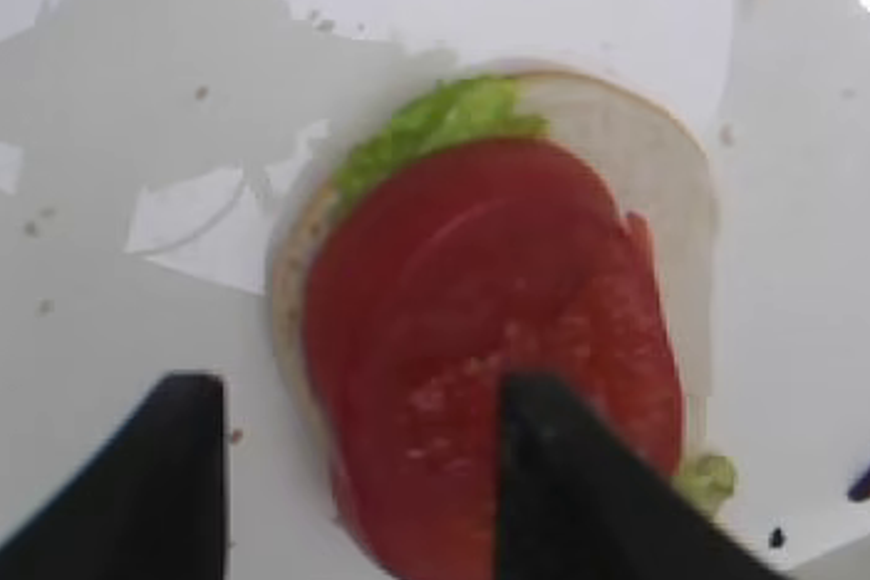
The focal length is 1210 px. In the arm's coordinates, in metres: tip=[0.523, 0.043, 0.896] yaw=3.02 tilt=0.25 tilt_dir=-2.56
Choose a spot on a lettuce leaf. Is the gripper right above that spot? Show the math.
Lettuce leaf: at (459, 112)
Spot straight below the gripper: (243, 211)
Error right in the image ≈ 0.035 m
Error up in the image ≈ 0.020 m
Image right, in the arm's axes = (cos(yaw), sin(yaw)) = (cos(3.02), sin(3.02)) = (-0.993, 0.121)
Image up, in the arm's axes = (-sin(yaw), cos(yaw)) = (-0.121, -0.993)
Move = error right × image right + error up × image up = 0.035 × (-0.993, 0.121) + 0.020 × (-0.121, -0.993) = (-0.037, -0.016) m
Target = tip + move = (0.523, 0.043) + (-0.037, -0.016) = (0.486, 0.027) m
Distance to move = √((-0.037)² + (-0.016)²) = 0.040 m
Lined up (within 0.02 m)? 0.040 ≥ 0.02, so no
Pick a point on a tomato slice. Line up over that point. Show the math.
Tomato slice: at (459, 286)
Spot straight below the gripper: (243, 211)
Error right in the image ≈ 0.032 m
Error up in the image ≈ -0.006 m
Image right, in the arm's axes = (cos(yaw), sin(yaw)) = (cos(3.02), sin(3.02)) = (-0.993, 0.121)
Image up, in the arm's axes = (-sin(yaw), cos(yaw)) = (-0.121, -0.993)
Move = error right × image right + error up × image up = 0.032 × (-0.993, 0.121) + (-0.006) × (-0.121, -0.993) = (-0.031, 0.010) m
Target = tip + move = (0.523, 0.043) + (-0.031, 0.010) = (0.492, 0.053) m
Distance to move = √((-0.031)² + 0.010²) = 0.033 m
Lined up already (within 0.02 m)? 0.033 ≥ 0.02, so no
